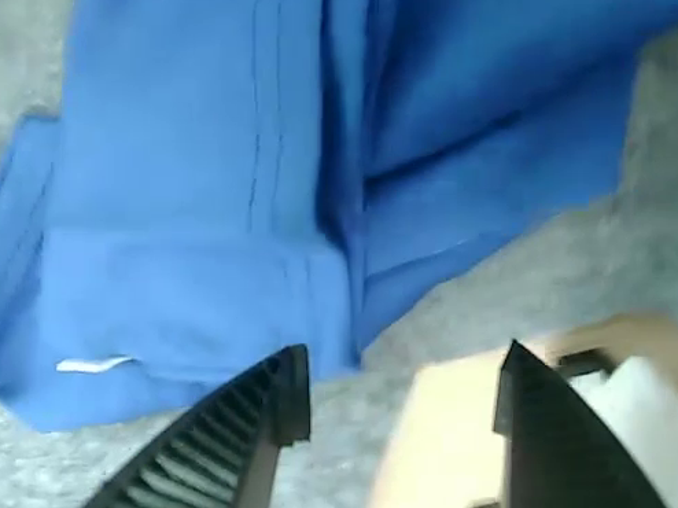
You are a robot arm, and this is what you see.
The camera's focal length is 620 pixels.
If you stretched a string from pixel <62, 70> straight to pixel <232, 195>, how long would it be? I need it in millimeters. Just the number. 64
Estimate how far pixel <347, 254> lies from pixel <8, 135> in the physical scene. I need it in millimeters. Just the number. 113
Which is further off, pixel <250, 253> or pixel <483, 494>? pixel <483, 494>
From where this photo was taken, how far away is pixel <8, 135>? I need it in millimeters. Just the number. 196
Now find how far pixel <157, 17> is from pixel <250, 253>. I need it in millimeters. Just the number. 71
More than 80 millimeters between the camera and pixel <157, 17>? yes
